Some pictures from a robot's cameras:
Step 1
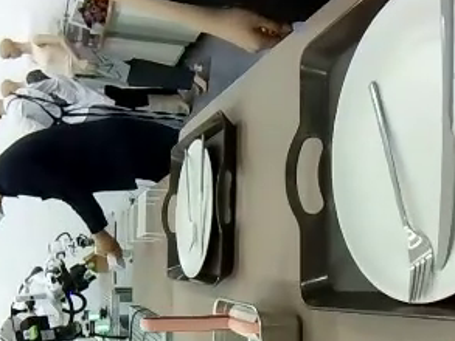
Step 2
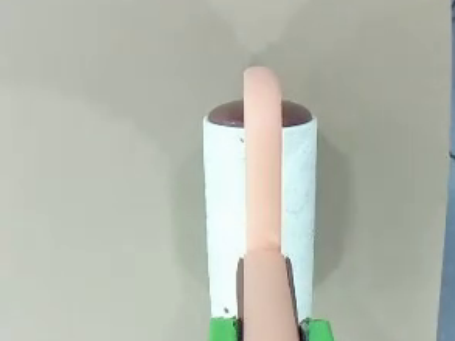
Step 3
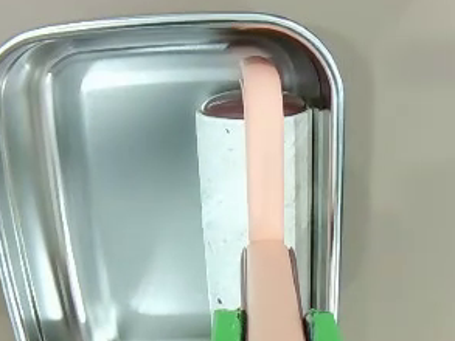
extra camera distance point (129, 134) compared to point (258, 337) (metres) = 0.114
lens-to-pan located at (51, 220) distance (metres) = 0.246
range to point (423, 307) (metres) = 0.274
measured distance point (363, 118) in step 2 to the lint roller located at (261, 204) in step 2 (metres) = 0.111
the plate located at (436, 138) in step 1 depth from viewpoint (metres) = 0.422
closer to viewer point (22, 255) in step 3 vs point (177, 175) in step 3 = point (22, 255) in step 3
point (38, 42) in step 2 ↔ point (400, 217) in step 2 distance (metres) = 0.205
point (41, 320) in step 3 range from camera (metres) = 0.227
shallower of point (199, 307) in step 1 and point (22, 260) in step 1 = point (199, 307) in step 1
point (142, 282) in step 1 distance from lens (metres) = 2.727
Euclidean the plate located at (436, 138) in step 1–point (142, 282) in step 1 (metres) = 2.449
